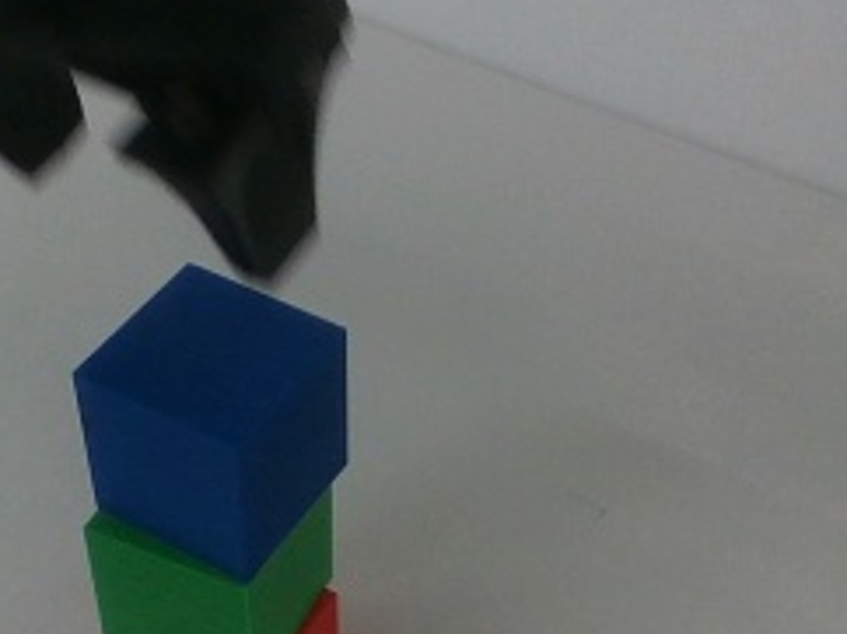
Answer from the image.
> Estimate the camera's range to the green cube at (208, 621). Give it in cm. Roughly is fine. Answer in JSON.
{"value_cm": 43}
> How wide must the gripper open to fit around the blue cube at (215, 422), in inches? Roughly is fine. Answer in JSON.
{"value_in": 3}
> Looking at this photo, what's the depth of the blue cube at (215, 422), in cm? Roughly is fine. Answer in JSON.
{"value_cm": 37}
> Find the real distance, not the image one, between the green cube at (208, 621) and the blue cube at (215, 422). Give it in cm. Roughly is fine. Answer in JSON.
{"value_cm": 7}
